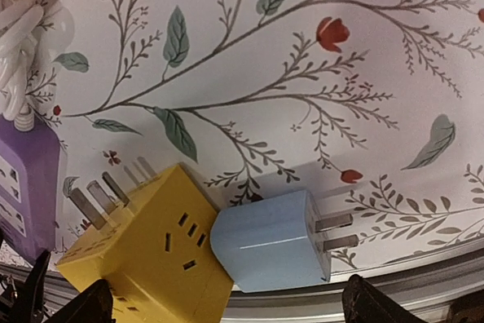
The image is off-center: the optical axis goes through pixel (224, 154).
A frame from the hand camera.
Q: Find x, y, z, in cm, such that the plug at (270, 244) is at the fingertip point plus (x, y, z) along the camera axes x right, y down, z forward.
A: (1.6, -1.9, 0.7)
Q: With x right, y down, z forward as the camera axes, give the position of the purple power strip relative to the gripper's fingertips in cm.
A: (-11.5, -5.0, 3.6)
